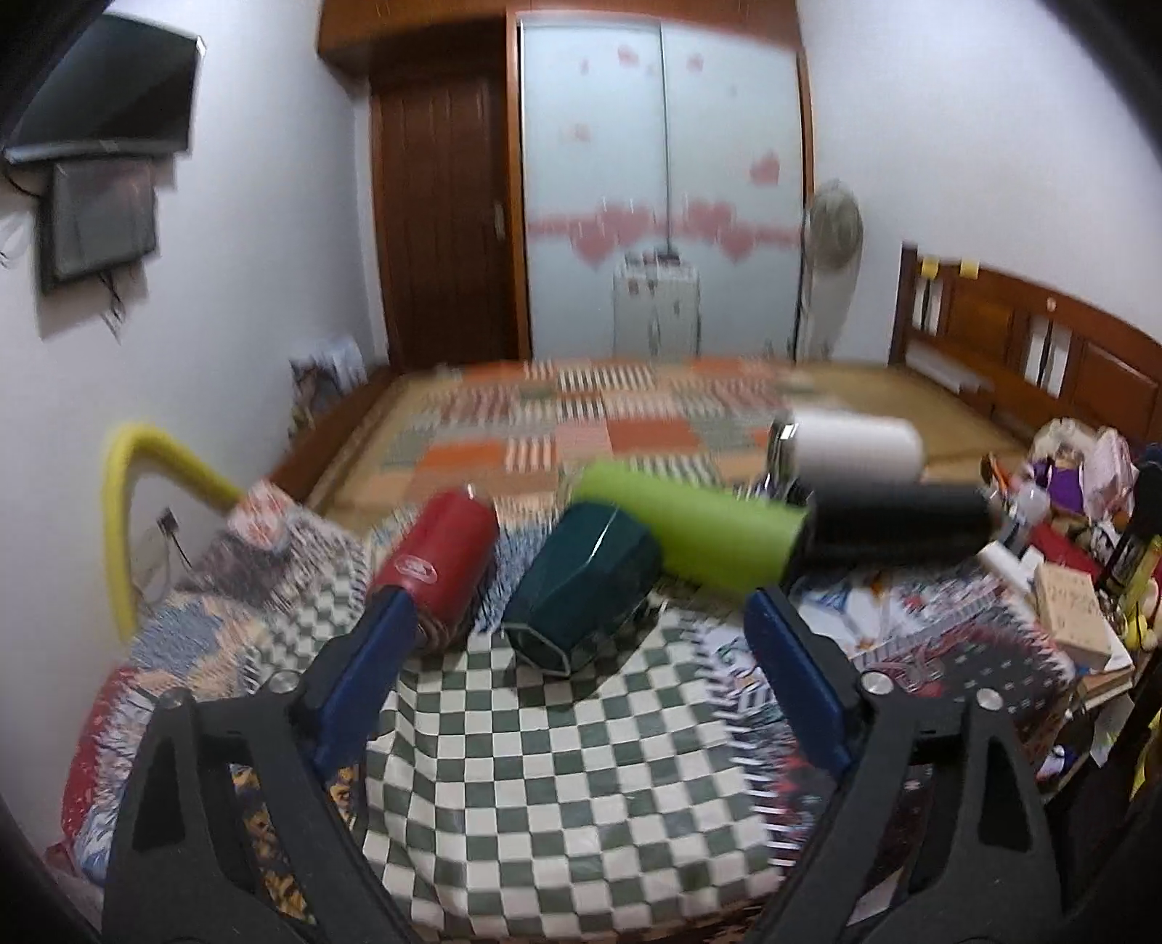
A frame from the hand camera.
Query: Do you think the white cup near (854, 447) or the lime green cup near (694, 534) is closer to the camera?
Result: lime green cup
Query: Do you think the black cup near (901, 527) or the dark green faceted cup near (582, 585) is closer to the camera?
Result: dark green faceted cup
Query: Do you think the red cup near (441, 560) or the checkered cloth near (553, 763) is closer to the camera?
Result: checkered cloth
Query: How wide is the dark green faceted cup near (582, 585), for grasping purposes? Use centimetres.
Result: 6.3
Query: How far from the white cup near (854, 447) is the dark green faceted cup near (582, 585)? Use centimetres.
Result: 24.9
